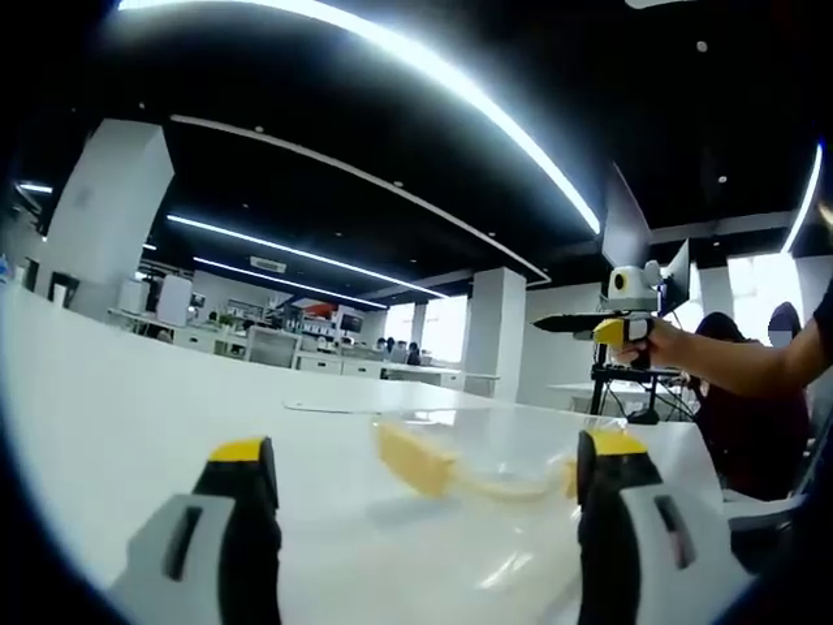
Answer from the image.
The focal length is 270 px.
> Is the width of the white column seen at (x=499, y=298) above 0.5 metres?
Yes
> The white column seen at (x=499, y=298) length (m)?
It's about 1.83 metres long.
> Depth of the white column seen at (x=499, y=298) from the viewer (m)?
Depth: 4.60 metres.
